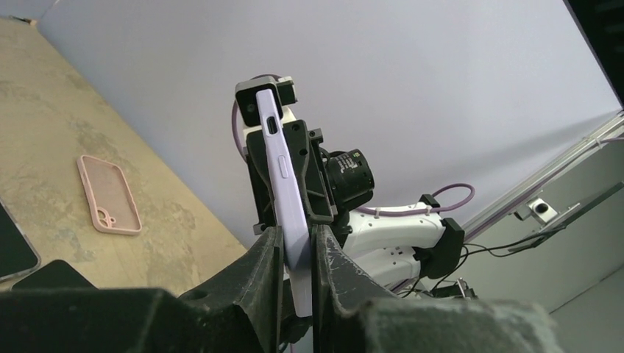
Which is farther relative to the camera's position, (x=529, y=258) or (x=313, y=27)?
(x=529, y=258)

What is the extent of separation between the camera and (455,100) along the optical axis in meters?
0.736

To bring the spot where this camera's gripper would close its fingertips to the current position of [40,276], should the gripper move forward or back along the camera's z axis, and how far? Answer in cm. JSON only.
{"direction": "forward", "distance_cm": 19.5}

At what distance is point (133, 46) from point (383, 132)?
605 mm

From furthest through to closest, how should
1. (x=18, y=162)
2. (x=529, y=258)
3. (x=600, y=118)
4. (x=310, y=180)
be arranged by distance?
(x=529, y=258), (x=600, y=118), (x=18, y=162), (x=310, y=180)

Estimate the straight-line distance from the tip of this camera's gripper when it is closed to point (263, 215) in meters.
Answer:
0.153

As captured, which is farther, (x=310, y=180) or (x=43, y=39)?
(x=43, y=39)

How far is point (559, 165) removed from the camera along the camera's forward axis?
0.752 metres

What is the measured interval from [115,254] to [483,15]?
2.756ft

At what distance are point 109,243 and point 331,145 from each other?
1.609 ft

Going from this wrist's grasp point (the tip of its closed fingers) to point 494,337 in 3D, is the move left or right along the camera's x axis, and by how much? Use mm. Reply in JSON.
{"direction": "right", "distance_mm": 25}

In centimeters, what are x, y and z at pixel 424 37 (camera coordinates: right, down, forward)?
(24.1, -31.8, 70.0)

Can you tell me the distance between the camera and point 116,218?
0.496 metres

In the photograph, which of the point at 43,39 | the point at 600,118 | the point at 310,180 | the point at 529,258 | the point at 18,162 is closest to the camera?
the point at 310,180

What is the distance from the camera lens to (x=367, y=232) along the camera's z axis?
17.47 inches

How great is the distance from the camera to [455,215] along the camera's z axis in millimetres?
811

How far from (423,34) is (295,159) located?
0.585 meters

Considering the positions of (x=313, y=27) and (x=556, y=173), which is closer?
(x=313, y=27)

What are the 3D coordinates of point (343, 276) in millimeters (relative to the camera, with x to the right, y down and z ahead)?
(7, 26, 85)

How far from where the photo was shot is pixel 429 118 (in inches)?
29.41

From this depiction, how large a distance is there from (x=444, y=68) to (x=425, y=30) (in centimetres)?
9.4

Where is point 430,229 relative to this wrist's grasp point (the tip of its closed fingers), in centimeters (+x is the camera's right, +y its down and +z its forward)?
(18.4, 5.1, 33.9)

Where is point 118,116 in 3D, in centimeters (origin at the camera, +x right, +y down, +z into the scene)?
(-44.3, -14.1, 70.2)

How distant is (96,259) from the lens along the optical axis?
42.2cm

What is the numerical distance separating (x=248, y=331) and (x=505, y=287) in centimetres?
315.8

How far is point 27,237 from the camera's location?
0.357 m

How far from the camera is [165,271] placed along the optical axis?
20.14 inches
